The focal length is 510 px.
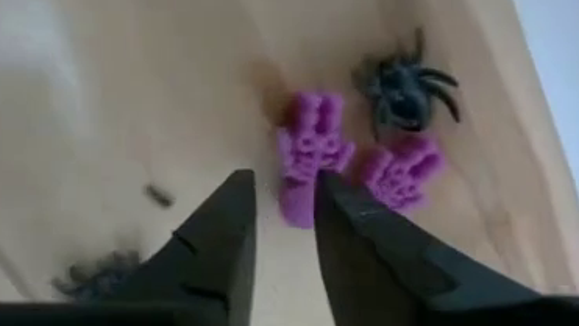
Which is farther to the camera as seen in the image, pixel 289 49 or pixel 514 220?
pixel 514 220

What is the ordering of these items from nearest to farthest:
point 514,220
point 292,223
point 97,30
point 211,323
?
point 211,323 < point 97,30 < point 292,223 < point 514,220

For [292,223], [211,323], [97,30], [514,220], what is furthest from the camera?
[514,220]

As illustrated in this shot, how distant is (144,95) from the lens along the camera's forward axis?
0.401 ft

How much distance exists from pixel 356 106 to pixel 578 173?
0.077 m

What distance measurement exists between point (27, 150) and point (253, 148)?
0.056 m

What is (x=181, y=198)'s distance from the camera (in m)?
0.133

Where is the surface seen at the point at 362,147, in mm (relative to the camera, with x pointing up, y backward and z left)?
(5, -142, -20)

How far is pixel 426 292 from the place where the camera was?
6.4 centimetres

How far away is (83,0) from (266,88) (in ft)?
0.162

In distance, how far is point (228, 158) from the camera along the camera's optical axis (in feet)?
0.436

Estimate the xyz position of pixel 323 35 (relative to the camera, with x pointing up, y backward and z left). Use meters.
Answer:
(0.033, -0.130, -0.009)

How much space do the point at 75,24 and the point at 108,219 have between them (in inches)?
1.96

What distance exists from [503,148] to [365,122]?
0.148 ft

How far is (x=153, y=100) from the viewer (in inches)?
4.85

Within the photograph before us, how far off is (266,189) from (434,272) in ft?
0.245

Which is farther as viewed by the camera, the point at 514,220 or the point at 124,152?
the point at 514,220

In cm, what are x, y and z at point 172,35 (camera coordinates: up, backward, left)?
(3.1, -12.0, 2.9)

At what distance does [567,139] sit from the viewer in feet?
0.521

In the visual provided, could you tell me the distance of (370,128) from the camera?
0.141m

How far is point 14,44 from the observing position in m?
0.111

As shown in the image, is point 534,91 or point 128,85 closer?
point 128,85

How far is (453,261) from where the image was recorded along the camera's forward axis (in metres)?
0.072
